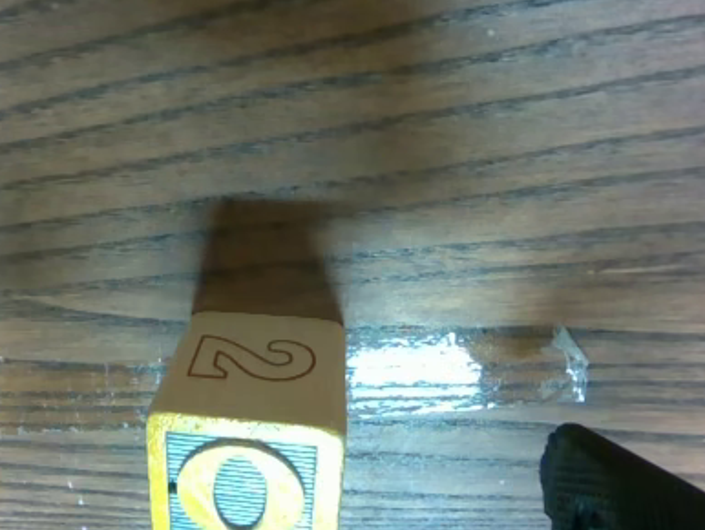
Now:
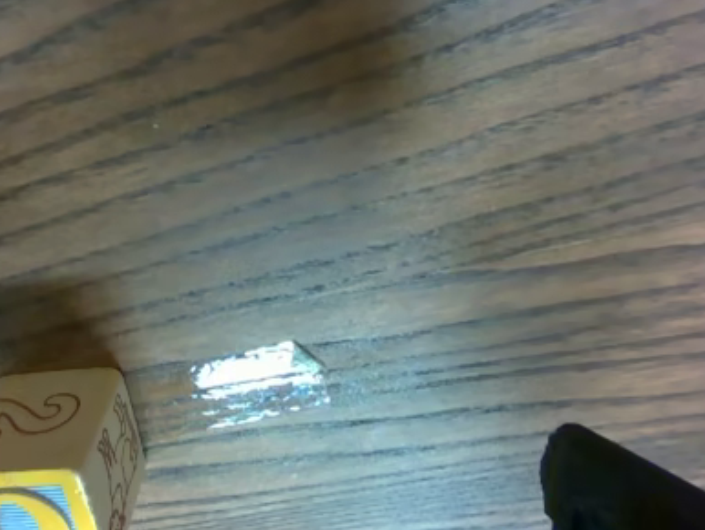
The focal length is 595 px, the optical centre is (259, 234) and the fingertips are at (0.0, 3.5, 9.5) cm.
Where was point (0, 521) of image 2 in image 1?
[220, 480]
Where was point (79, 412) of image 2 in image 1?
[317, 365]
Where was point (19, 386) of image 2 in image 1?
[223, 325]
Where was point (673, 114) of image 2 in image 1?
out of view
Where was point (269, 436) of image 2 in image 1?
[489, 431]
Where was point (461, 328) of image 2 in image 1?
out of view
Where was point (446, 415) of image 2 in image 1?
out of view
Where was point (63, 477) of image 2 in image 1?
[322, 438]
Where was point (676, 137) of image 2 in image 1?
out of view
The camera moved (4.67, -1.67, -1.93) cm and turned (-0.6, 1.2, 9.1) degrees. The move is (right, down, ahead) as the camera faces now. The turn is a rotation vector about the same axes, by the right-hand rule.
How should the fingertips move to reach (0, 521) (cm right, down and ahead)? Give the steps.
Match in image 1: (220, 480)
Lens distortion: small
With the camera's turn undone = (220, 480) rotated by (0.6, -1.2, -9.1) degrees = (247, 477)
Disparity in x = 247 − 0 = 247 px
Pixels from centre = 247 − 259 = -12 px
Depth = (focal length × move right − pixels from centre × move ahead) / disparity = (595 × 4.67 − (-12) × (-1.93)) / 247 = (2778.65 − 23.16) / 247 = 2755.49 / 247 = 11.2 cm
Right of the camera = (x − centre x) × depth / focal length = (0 − 259) × 11.2 / 595 = -4.9 cm
Down from the camera = (y − centre y) × depth / focal length = (521 − 234) × 11.2 / 595 = 5.4 cm
From the fingertips = (right, down, depth) − fingertips = (-4.9, 5.4, 11.2) − (0.0, 3.5, 9.5) = (-4.9, 1.9, 1.7) cm
Is that point where the fingertips would close? no
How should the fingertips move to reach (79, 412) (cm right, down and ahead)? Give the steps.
Match in image 1: (317, 365)
Lens distortion: small
With the camera's turn undone = (317, 365) rotated by (0.6, -1.2, -9.1) degrees = (324, 348)
Disparity in x = 324 − 79 = 245 px
Pixels from centre = 324 − 259 = 65 px
Depth = (focal length × move right − pixels from centre × move ahead) / disparity = (595 × 4.67 − 65 × (-1.93)) / 245 = (2778.65 − (-125.45)) / 245 = 2904.1 / 245 = 11.9 cm
Right of the camera = (x − centre x) × depth / focal length = (79 − 259) × 11.9 / 595 = -3.6 cm
Down from the camera = (y − centre y) × depth / focal length = (412 − 234) × 11.9 / 595 = 3.6 cm
From the fingertips = (right, down, depth) − fingertips = (-3.6, 3.6, 11.9) − (0.0, 3.5, 9.5) = (-3.6, 0.1, 2.4) cm
Is that point where the fingertips would close? no
